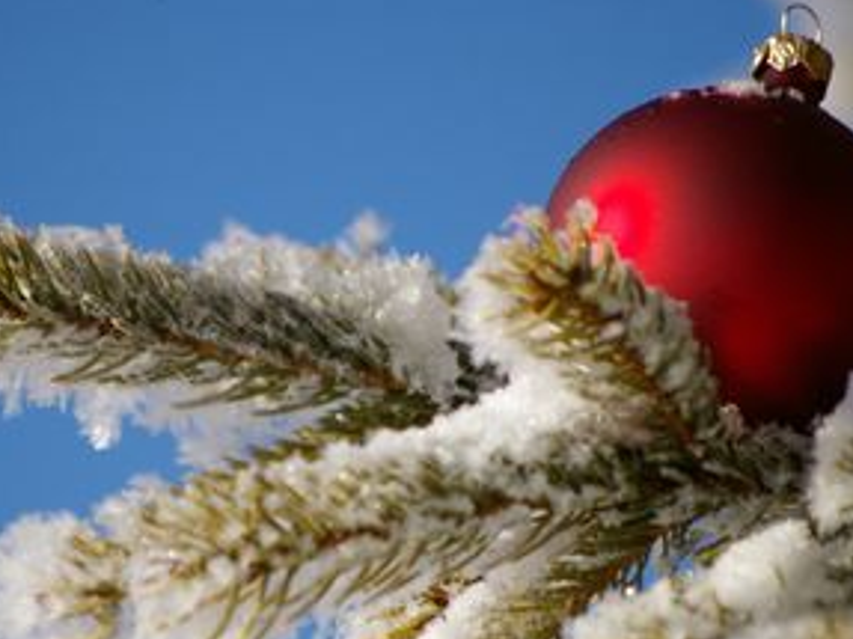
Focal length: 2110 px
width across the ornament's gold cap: 13 millimeters
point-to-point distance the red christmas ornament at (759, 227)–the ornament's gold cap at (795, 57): 63 millimeters
